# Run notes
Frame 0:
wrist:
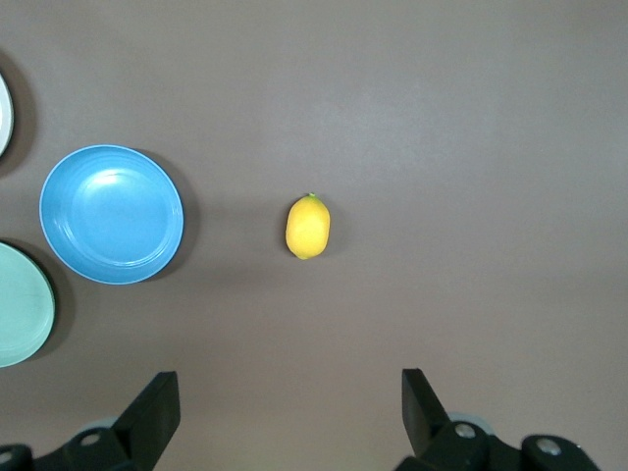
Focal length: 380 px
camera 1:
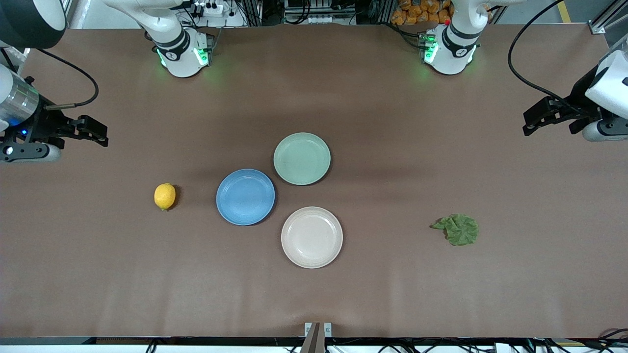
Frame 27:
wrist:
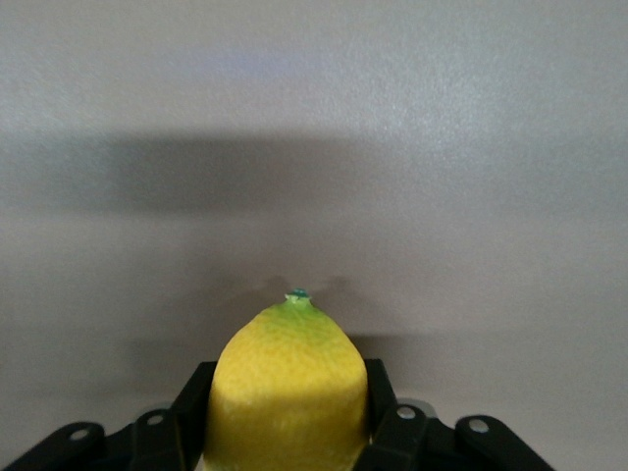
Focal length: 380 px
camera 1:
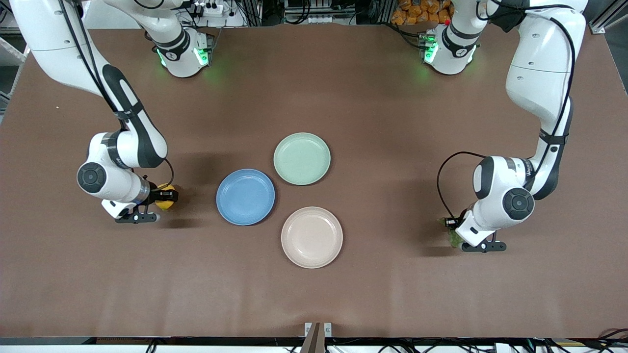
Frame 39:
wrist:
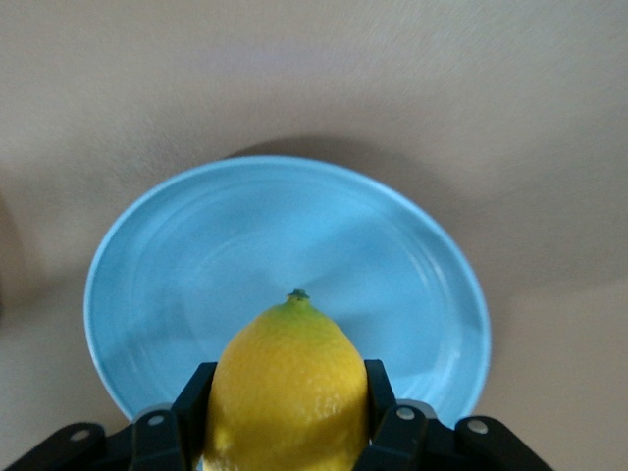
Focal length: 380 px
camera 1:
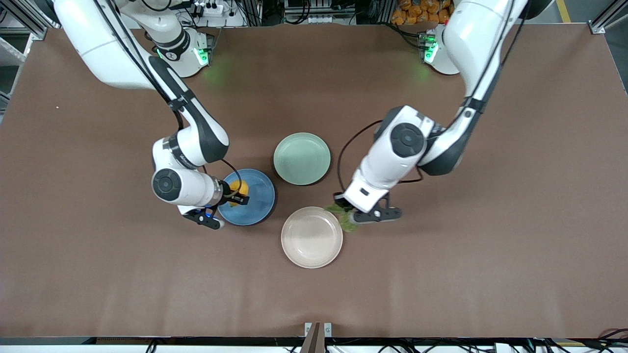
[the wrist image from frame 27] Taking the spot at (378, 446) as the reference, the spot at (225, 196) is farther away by 0.066 m.
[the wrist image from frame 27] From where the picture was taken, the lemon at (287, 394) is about 0.117 m away.
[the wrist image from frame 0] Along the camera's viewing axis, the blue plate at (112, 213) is 0.555 m out.
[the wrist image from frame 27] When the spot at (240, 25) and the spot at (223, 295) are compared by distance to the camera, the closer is the spot at (240, 25).
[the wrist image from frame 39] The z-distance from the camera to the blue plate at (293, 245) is 0.190 m.
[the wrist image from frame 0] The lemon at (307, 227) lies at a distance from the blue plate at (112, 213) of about 0.291 m.
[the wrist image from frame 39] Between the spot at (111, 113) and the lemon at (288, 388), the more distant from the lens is the spot at (111, 113).
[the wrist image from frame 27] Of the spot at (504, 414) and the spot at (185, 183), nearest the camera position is the spot at (185, 183).
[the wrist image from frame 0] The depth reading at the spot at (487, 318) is 0.612 m.
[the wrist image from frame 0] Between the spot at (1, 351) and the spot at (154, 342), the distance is 0.228 m.
